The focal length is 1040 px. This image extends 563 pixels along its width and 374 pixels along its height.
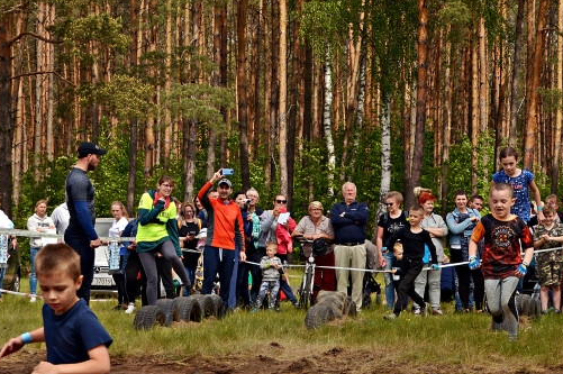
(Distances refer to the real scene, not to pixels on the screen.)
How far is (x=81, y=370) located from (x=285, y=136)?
82.8 feet

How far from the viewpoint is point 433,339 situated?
1187 cm

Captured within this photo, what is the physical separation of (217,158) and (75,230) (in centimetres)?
2896

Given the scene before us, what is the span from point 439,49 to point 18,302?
23661mm

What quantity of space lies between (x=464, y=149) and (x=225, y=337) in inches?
926

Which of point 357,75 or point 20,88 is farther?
point 20,88

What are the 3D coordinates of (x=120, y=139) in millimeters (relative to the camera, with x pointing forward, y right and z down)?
(36984, -5722, -1677)

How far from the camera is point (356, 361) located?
11.1 m

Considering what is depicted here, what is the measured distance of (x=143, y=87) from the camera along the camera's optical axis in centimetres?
2721

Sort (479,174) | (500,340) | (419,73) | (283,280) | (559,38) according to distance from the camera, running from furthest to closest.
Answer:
(559,38)
(479,174)
(419,73)
(283,280)
(500,340)

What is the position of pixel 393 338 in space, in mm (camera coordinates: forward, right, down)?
(12059, 1306, 1764)

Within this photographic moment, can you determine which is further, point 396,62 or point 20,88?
point 20,88

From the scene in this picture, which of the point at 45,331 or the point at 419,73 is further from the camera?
the point at 419,73

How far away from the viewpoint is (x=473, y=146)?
36419 millimetres

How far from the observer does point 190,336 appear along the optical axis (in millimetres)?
12183

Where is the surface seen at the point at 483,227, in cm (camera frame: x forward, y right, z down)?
(1202, 234, 47)

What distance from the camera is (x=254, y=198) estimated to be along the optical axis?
1779cm

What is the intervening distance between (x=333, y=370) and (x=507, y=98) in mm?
32392

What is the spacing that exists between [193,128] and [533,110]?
32.8ft

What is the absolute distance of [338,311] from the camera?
13.9 m

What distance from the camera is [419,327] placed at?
1278 cm

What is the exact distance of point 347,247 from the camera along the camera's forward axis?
51.9ft

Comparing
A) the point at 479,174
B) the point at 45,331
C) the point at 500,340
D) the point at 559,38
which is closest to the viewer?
the point at 45,331
